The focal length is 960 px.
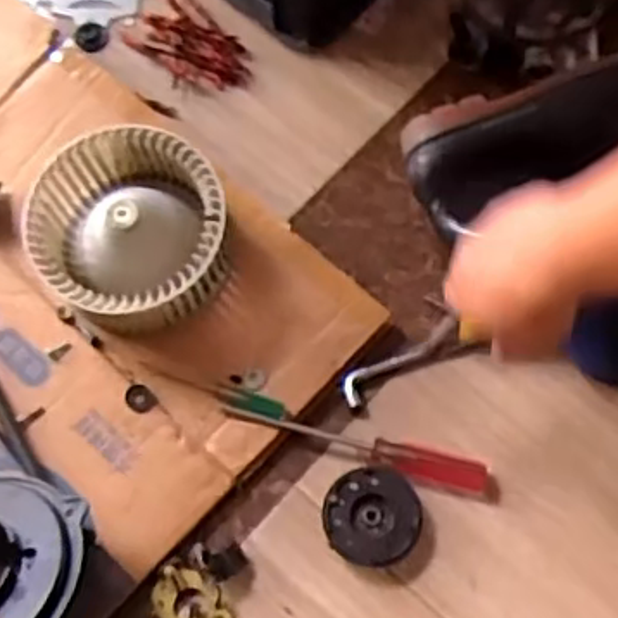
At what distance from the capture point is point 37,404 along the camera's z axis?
28.31 inches

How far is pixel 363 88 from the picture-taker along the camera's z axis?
0.84m

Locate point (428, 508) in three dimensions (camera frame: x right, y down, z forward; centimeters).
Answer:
(8.8, 14.6, 70.1)

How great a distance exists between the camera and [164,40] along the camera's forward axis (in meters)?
0.85

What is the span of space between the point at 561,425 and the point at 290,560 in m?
0.23

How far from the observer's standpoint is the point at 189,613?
671 mm

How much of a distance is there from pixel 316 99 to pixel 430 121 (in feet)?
0.44

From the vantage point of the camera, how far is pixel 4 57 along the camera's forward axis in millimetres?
818

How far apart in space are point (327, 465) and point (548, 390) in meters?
0.18

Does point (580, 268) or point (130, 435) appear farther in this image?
point (130, 435)

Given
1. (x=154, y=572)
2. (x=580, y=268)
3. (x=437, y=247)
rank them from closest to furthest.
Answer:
1. (x=580, y=268)
2. (x=154, y=572)
3. (x=437, y=247)

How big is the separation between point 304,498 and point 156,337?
166 millimetres

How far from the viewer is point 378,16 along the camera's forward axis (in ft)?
2.90

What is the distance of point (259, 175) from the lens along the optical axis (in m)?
0.80

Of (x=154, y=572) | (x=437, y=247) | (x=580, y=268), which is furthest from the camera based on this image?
(x=437, y=247)

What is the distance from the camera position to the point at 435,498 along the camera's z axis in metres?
0.70

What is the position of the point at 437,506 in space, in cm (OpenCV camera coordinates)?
(9.4, 14.5, 70.1)

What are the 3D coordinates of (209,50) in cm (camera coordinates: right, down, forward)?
(-8.7, -22.5, 84.6)

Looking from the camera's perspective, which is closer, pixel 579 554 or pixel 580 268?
pixel 580 268

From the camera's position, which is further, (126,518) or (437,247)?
(437,247)

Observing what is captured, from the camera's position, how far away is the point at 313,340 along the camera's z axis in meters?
0.73

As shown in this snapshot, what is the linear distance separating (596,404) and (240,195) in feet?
1.06

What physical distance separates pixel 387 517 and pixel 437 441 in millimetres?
76
